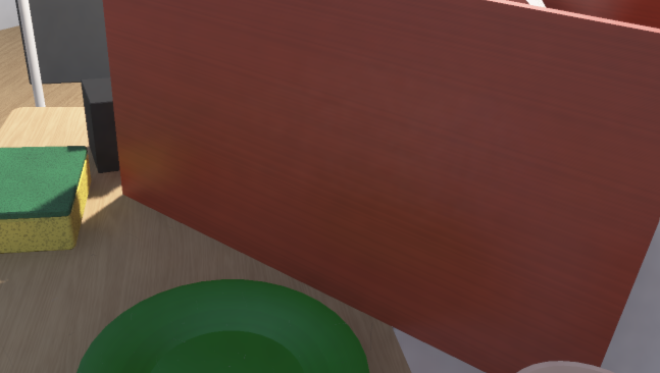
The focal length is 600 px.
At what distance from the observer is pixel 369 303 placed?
0.413 metres

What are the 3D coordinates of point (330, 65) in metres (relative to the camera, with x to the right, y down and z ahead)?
(0.000, -0.072, 0.361)

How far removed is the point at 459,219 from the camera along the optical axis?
34.9 cm

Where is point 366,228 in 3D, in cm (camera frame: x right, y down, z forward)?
(2.4, 2.7, 39.1)

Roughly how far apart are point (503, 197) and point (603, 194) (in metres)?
0.051

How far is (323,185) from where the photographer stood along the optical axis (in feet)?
1.308

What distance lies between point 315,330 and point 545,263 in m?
0.146

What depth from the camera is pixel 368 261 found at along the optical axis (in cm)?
40.0

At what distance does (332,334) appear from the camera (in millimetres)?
377

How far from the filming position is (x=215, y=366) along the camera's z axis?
1.181ft

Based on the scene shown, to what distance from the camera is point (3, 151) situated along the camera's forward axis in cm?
51.3

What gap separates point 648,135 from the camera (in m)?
0.277

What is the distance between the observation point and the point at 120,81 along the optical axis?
47.9 centimetres

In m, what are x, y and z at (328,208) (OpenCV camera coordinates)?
(-0.001, 0.015, 0.403)

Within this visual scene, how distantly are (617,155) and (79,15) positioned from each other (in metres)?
1.838

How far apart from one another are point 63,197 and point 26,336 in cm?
11.9
